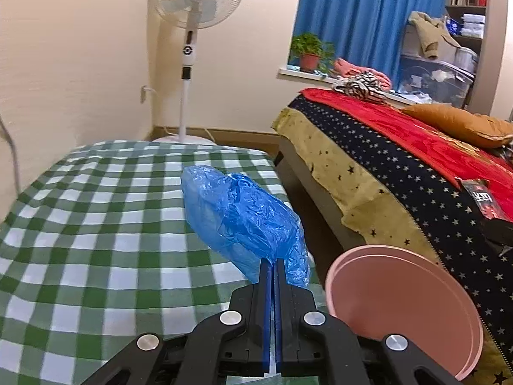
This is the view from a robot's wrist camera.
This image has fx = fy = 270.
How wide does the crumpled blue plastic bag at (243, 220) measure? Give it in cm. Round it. The crumpled blue plastic bag at (243, 220): about 4cm.
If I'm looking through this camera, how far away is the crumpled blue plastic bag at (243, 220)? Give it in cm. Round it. The camera is 13cm from the crumpled blue plastic bag at (243, 220).
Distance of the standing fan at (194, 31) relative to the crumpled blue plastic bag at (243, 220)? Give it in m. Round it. My estimate is 1.32m.
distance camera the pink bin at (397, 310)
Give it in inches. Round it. The camera is 16in from the pink bin at (397, 310).
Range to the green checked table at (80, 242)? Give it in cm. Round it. Approximately 27cm.
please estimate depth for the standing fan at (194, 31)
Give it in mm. Around 1070mm.
